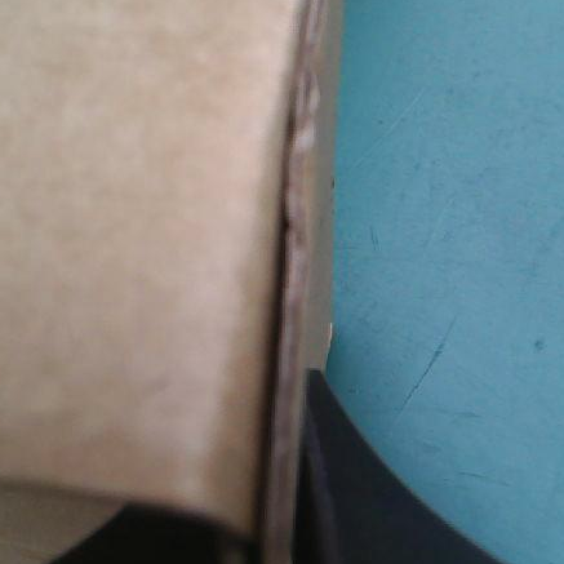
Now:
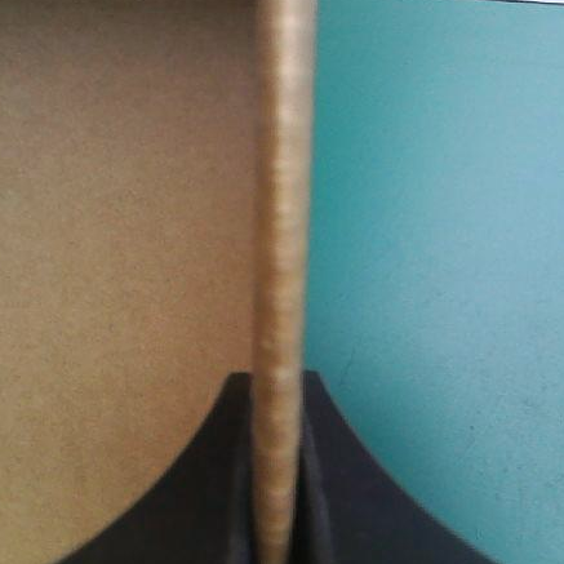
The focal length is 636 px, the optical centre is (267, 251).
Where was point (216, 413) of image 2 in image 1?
on the gripper
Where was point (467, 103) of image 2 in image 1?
out of view
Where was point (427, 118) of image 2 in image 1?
out of view
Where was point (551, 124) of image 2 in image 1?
out of view
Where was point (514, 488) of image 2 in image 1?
[414, 179]
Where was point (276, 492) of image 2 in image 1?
moved
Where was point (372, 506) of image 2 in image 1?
on the gripper
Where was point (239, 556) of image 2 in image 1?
on the gripper
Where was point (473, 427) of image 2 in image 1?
[370, 114]
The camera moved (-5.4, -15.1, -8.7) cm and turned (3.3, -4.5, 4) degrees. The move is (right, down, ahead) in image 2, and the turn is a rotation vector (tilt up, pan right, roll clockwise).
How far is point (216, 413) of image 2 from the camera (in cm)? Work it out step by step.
Match in image 1: it moves with the camera, so can't triangulate
Depth by eye ≈ 10.0 cm
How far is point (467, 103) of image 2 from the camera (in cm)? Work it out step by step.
Match in image 1: out of view, so can't triangulate
Depth by eye ≈ 44.2 cm
